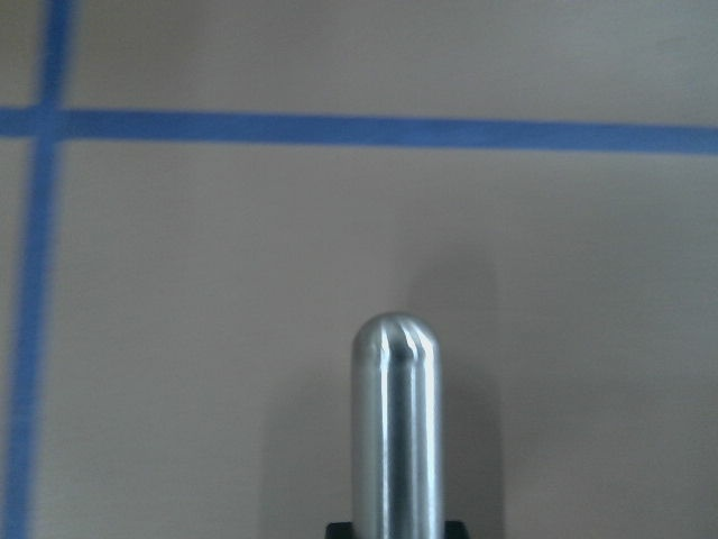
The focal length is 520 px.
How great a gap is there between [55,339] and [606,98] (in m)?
0.193

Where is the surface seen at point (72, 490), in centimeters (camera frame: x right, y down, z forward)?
(-8.9, 6.8, 16.1)

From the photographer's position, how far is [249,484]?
0.531 feet

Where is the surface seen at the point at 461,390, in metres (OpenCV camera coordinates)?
(0.032, 0.037, 0.164)

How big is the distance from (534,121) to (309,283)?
9.0cm

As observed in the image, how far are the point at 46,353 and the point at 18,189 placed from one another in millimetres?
53

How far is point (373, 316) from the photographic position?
0.166 meters

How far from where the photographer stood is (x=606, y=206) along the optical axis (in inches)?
6.70

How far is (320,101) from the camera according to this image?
169mm

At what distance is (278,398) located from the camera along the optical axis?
0.536ft

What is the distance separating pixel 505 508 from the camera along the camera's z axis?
0.163m

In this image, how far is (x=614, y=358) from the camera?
0.167 metres

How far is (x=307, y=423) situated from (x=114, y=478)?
6.2cm

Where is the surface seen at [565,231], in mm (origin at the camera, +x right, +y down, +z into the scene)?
(67, -13, 169)

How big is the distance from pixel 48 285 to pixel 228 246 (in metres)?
0.057

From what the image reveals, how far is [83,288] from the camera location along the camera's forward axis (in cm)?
16.4

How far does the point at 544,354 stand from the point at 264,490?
98mm

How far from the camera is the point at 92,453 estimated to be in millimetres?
162
